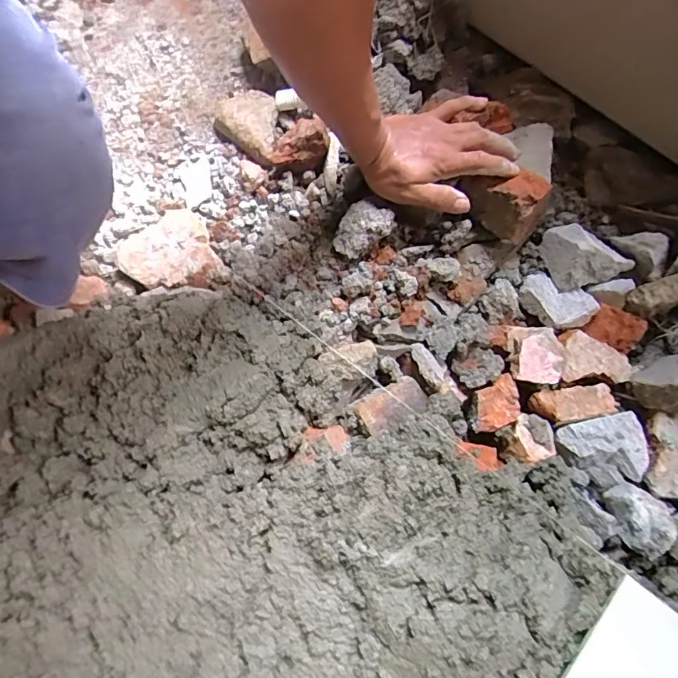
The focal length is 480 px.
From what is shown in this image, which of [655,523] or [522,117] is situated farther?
[522,117]

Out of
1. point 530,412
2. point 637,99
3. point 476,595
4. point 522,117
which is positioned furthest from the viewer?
point 637,99

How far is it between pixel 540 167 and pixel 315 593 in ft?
1.501

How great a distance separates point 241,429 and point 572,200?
0.421 metres

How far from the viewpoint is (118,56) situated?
1.897 feet

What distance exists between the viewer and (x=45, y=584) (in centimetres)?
37.1

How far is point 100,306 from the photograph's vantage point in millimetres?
490

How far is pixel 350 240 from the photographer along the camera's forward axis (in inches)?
19.50

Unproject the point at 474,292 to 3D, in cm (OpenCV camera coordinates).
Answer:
(14.0, -4.8, 49.8)

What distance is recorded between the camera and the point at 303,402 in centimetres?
43.6

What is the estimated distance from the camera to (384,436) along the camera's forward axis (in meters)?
0.440

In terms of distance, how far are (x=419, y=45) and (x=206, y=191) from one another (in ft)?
0.954

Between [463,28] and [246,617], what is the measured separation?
2.092 feet

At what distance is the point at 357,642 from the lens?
37.6cm

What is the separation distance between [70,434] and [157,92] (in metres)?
0.399

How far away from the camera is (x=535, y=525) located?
0.408 metres

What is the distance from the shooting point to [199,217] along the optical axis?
1.710ft

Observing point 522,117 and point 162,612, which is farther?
point 522,117

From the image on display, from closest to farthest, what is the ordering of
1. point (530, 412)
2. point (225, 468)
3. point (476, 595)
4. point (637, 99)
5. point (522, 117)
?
1. point (476, 595)
2. point (225, 468)
3. point (530, 412)
4. point (522, 117)
5. point (637, 99)

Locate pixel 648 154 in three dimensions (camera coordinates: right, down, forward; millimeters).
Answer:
(331, -198, 517)

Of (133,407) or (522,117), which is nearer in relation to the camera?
(133,407)

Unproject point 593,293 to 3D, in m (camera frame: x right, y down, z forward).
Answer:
(0.260, -0.046, 0.494)

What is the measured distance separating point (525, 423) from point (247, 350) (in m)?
0.273
